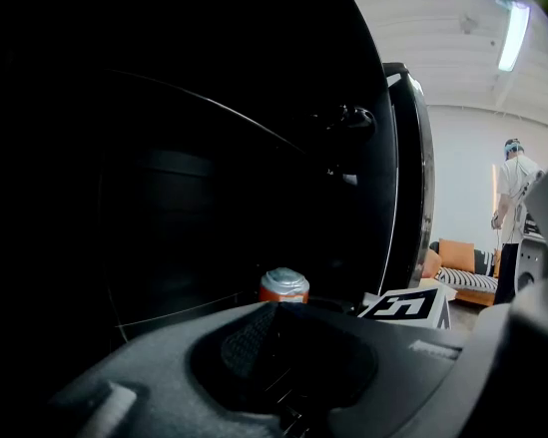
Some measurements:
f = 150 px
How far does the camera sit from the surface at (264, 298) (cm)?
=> 18.0 centimeters
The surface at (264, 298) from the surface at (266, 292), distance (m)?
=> 0.011 meters
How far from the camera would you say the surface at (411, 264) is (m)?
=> 0.173 meters
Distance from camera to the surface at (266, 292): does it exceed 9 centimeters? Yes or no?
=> Yes
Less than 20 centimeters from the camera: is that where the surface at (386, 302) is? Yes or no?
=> Yes
